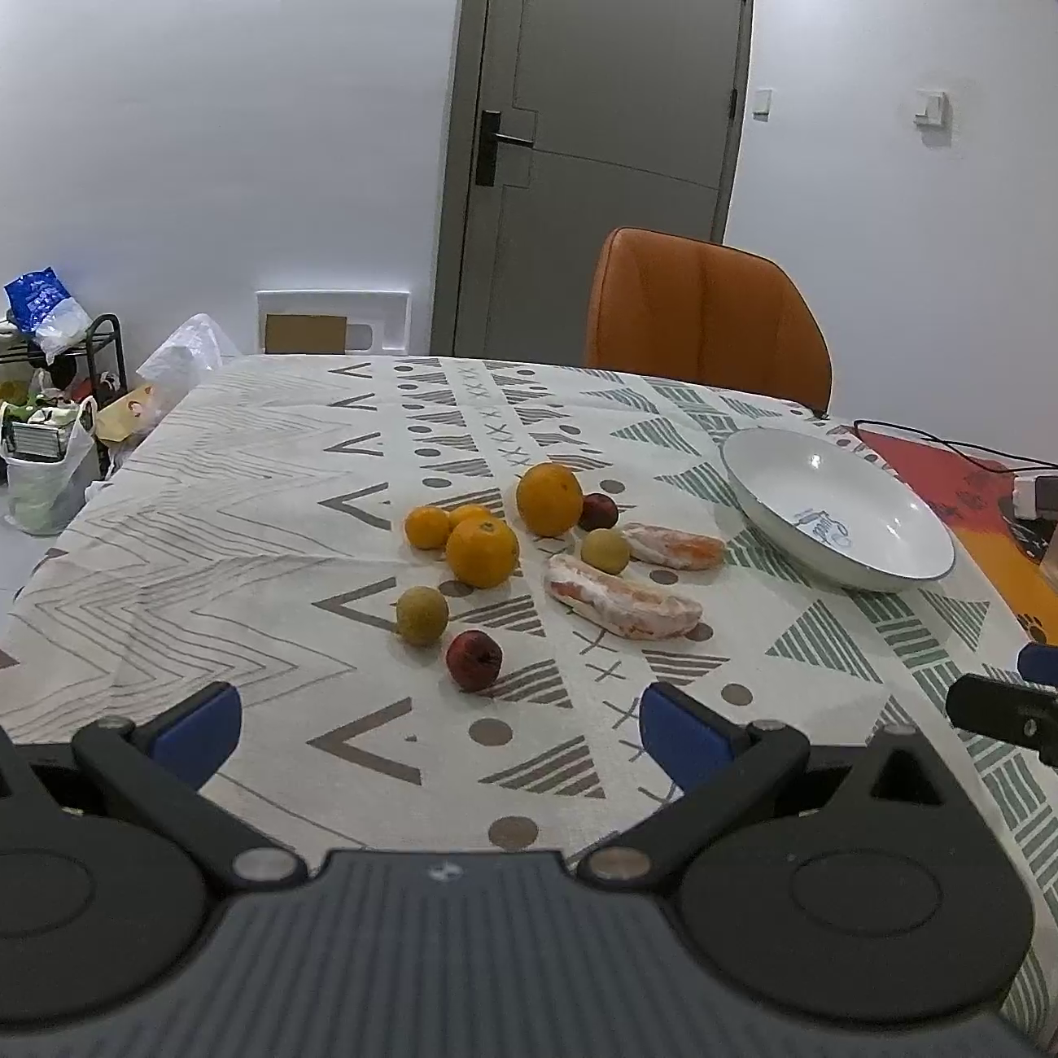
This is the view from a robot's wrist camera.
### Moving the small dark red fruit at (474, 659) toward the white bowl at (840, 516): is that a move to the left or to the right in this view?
right

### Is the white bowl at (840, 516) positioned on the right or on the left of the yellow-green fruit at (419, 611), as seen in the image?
right

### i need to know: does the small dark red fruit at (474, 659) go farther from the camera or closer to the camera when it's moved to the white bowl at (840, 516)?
farther

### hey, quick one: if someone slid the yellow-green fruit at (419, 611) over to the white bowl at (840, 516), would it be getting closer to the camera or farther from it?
farther

